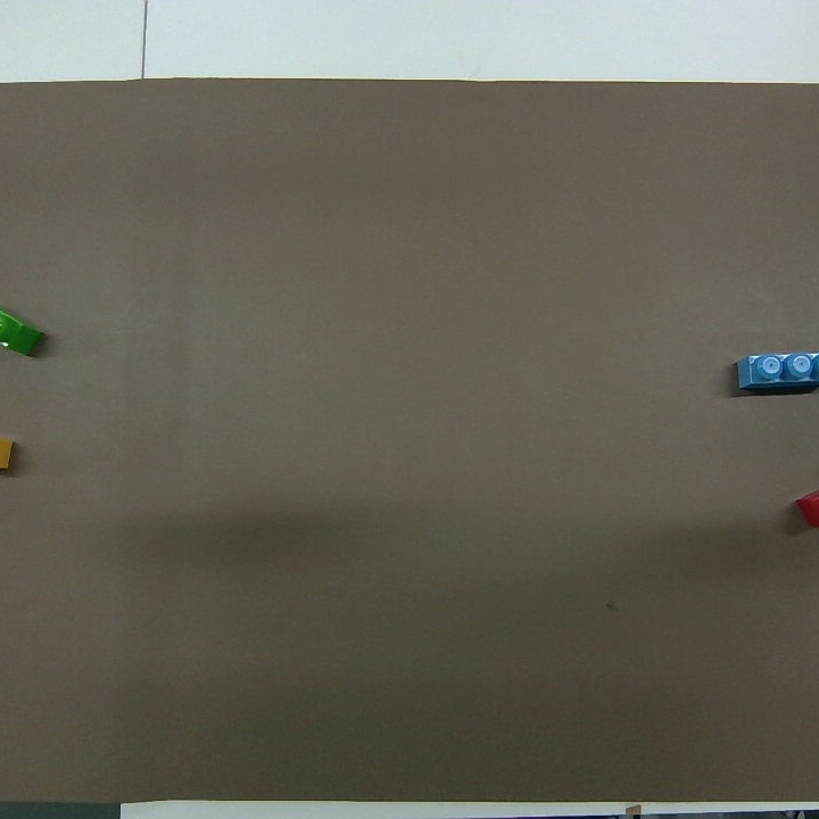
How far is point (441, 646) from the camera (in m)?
0.83
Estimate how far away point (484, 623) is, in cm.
83.8
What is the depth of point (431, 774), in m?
0.81
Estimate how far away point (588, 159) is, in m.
0.89
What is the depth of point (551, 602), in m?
0.84
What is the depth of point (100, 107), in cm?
89.4
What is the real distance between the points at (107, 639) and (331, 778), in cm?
27.6
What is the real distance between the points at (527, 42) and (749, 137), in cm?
27.9
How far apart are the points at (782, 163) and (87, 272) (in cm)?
79.6
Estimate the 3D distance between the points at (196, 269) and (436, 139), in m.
0.31
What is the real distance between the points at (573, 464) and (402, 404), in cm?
20.0
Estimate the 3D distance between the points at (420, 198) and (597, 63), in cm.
26.4
